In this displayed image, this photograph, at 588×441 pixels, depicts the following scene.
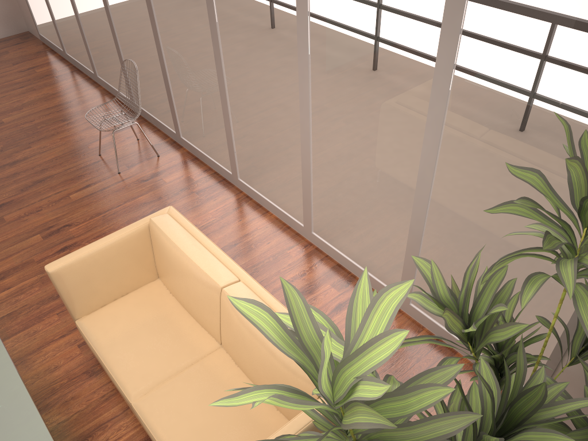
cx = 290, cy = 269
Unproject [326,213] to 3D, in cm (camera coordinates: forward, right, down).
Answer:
(378, 27, -42)

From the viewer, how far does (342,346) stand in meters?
1.22

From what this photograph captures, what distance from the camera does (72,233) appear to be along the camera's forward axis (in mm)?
4396

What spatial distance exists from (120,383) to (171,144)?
3231mm

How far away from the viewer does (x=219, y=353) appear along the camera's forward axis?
2.94 metres

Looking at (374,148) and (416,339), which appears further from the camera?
(374,148)

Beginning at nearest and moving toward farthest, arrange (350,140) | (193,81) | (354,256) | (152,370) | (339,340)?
(339,340)
(152,370)
(350,140)
(354,256)
(193,81)

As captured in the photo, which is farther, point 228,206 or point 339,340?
point 228,206

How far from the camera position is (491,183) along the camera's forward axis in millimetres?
2481

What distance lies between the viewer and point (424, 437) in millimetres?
1188

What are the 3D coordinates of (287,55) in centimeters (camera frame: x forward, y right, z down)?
(323, -1, -137)

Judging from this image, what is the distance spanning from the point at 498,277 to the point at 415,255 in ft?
4.42

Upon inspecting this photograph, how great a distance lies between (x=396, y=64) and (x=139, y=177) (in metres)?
3.12

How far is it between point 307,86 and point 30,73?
17.5 ft

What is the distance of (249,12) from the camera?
3.33 metres

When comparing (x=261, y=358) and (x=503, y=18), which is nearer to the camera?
(x=503, y=18)

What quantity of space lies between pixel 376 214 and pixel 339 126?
61cm

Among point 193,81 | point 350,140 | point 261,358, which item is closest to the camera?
point 261,358

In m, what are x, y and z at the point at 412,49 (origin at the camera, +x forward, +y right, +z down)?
(2.47, 0.60, -1.07)

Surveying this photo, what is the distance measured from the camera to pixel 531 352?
9.25 ft

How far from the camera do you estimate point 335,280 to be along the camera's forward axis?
12.7 feet

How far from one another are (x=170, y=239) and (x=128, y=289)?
54 cm

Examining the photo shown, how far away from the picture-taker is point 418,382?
1.12 meters
